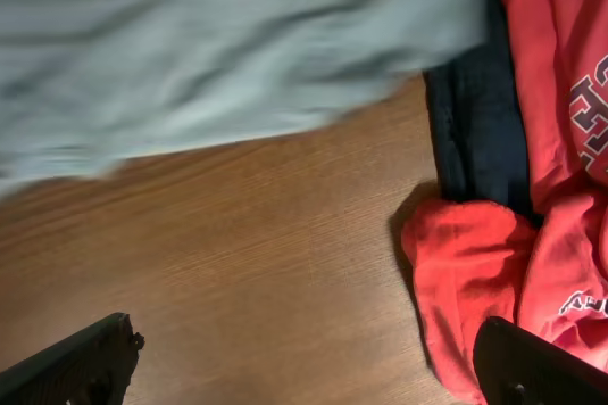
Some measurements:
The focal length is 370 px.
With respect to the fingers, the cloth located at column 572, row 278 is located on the right.
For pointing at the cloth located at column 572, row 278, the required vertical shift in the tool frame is down.
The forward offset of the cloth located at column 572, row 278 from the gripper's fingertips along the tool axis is 6 inches.
